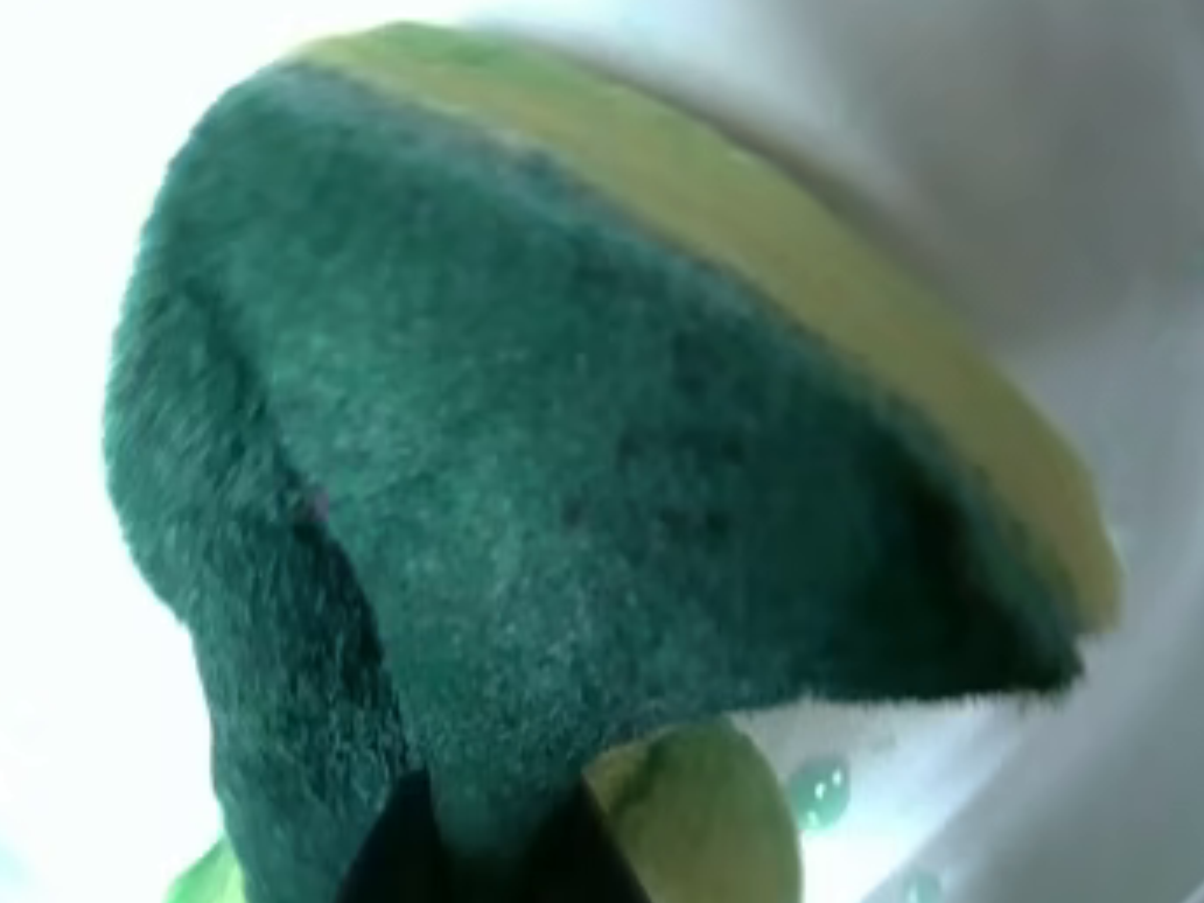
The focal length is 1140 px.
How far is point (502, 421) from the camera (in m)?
0.096
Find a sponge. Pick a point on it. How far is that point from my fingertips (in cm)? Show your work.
Where the fingertips would meet: at (490, 828), depth ≈ 9.5 cm
Sponge: at (586, 477), depth ≈ 9.5 cm
Ahead = object depth - fingertip depth = 9.5 - 9.5 = 0.0 cm
Right of the fingertips ≈ 0.8 cm
Down from the fingertips ≈ -2.9 cm
Straight-line distance = sqrt(ahead^2 + right^2 + down^2) = sqrt(0.0^2 + 0.8^2 + (-2.9)^2) = 3.0 cm
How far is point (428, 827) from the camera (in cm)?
7.9
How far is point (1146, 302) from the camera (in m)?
0.125
